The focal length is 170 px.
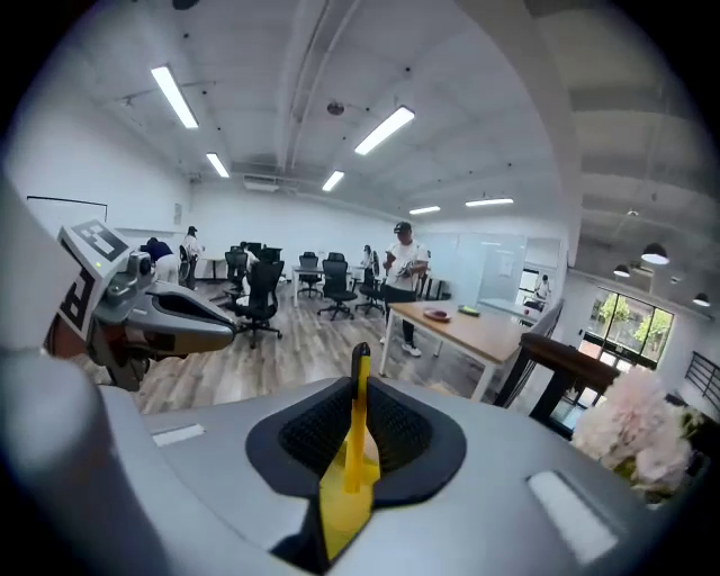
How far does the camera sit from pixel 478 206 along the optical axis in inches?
164.12

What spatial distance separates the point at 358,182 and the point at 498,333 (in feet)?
18.003

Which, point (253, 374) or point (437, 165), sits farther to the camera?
point (437, 165)

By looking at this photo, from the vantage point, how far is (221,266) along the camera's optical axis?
13.544ft

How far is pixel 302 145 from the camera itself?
300.7 cm

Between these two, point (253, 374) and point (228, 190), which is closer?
point (253, 374)

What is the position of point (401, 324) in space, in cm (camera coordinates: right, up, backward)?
(75.5, -60.1, -303.5)

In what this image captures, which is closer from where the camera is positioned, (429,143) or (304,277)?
(429,143)

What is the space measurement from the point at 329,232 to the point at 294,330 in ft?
11.984

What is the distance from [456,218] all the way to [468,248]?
1.124m

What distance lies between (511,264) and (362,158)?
462.3 centimetres

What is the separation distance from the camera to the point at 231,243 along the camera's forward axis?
4.101 m

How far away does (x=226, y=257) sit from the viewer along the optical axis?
299.9cm

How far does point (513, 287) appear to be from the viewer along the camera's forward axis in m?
3.447

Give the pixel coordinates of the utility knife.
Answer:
[357, 438]

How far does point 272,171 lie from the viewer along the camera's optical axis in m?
3.640

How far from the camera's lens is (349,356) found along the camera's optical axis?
196.1cm

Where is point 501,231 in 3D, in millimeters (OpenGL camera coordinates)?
(3821, 1642, -3678)
